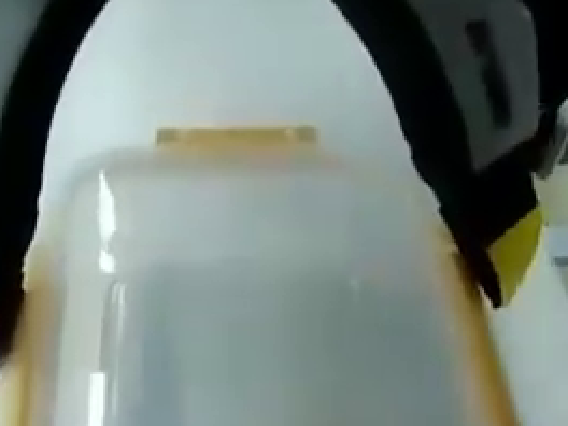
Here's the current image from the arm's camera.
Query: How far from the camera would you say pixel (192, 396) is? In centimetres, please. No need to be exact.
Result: About 18 cm.
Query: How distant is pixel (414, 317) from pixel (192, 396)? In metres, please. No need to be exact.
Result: Approximately 0.11 m.
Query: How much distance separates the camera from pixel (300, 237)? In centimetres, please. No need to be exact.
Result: Estimated at 24 cm.
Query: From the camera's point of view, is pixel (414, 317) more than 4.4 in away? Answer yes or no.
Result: yes
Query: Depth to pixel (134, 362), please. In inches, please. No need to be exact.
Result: Somewhere near 7 in.
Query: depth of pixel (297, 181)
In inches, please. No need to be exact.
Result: That's 10 in.
